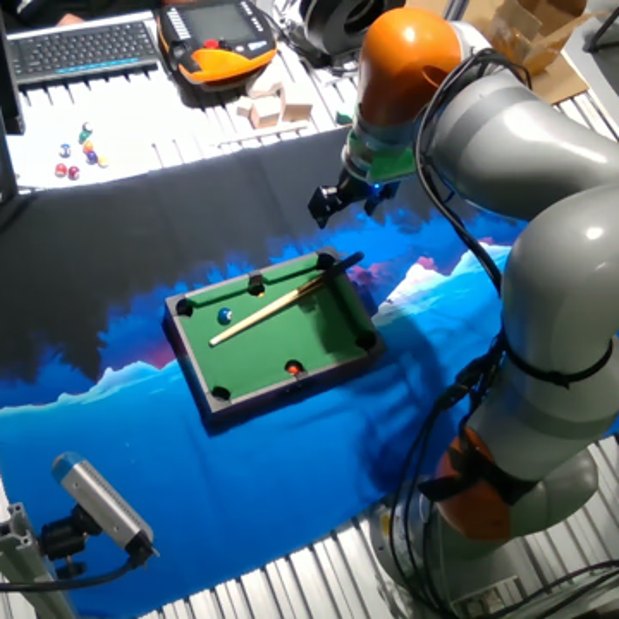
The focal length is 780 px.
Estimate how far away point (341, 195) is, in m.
1.244
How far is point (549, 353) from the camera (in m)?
0.769
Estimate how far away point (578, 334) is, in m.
0.736
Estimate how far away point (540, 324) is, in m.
0.742
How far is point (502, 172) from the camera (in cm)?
83.0
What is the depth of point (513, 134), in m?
0.825
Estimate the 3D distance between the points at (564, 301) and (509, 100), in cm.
25.6
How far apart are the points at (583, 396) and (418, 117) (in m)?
0.423
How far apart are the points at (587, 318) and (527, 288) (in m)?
0.060
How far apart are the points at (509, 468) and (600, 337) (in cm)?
22.6
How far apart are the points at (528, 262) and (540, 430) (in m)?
0.234
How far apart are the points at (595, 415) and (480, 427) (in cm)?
13.8
